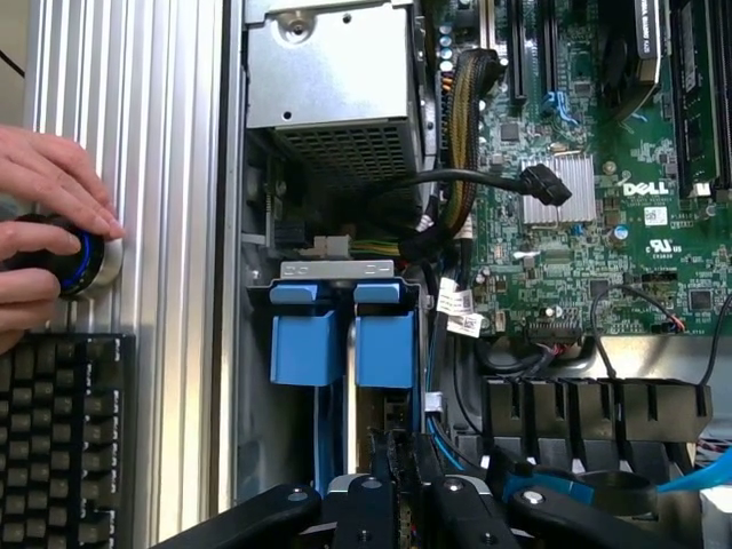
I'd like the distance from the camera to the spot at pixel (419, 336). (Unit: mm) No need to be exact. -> Approx. 170 millimeters.
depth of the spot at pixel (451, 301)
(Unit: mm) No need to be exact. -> Approx. 243 millimeters.
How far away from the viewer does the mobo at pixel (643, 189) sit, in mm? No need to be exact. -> Approx. 287 millimeters.
